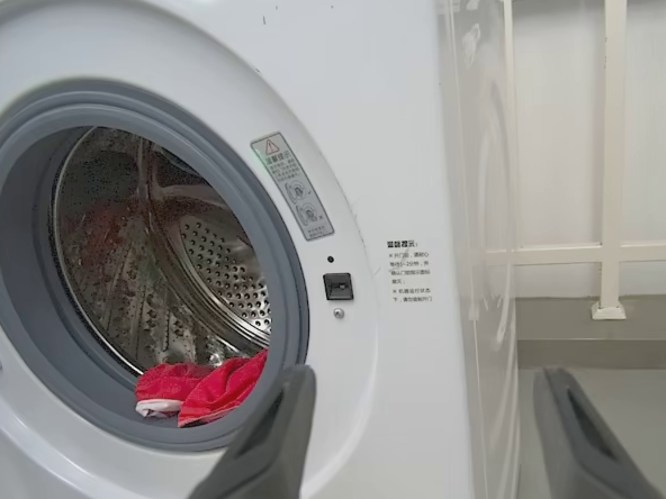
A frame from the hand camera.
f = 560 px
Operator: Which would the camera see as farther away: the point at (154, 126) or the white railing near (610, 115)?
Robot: the white railing near (610, 115)
